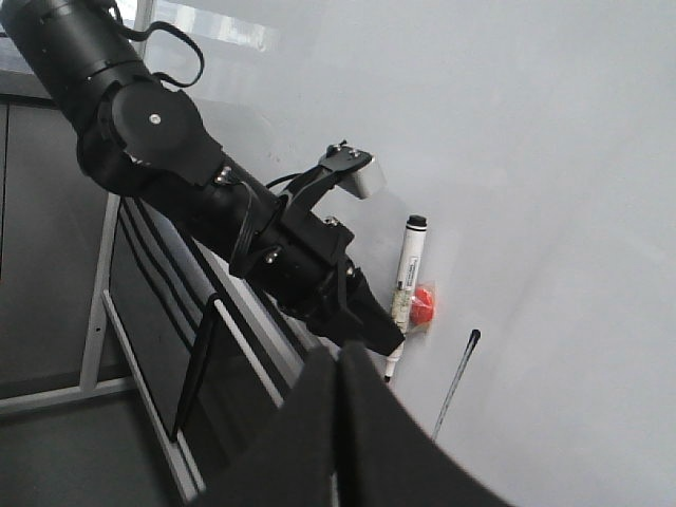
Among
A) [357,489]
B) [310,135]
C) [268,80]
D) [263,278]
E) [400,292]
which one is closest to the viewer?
[357,489]

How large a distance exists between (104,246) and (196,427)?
486mm

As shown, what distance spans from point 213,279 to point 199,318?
0.206 feet

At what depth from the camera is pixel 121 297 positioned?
3.282 feet

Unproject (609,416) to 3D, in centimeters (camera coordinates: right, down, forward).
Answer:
(15.5, 10.1, 30.3)

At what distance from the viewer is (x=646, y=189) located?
280 mm

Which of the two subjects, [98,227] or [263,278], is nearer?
[263,278]

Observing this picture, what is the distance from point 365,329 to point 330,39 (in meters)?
0.276

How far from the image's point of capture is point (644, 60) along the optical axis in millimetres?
277

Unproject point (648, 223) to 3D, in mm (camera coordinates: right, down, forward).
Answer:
(165, -10, 281)

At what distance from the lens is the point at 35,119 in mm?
905

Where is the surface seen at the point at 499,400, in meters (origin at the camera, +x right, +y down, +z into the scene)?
(0.110, 0.111, 0.364)

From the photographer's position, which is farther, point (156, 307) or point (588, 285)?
point (156, 307)

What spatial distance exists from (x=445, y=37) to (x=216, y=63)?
1.255 ft

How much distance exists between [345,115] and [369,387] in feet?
1.318

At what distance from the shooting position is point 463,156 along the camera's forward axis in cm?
37.1

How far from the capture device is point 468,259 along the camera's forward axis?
0.373 metres

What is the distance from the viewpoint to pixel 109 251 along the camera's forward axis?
108.6cm

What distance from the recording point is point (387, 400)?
8.6cm

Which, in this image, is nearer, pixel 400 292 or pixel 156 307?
pixel 400 292

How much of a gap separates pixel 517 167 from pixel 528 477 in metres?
0.207

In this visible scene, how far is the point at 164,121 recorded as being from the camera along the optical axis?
0.979ft

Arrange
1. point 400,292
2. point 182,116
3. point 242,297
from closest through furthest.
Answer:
point 182,116, point 400,292, point 242,297
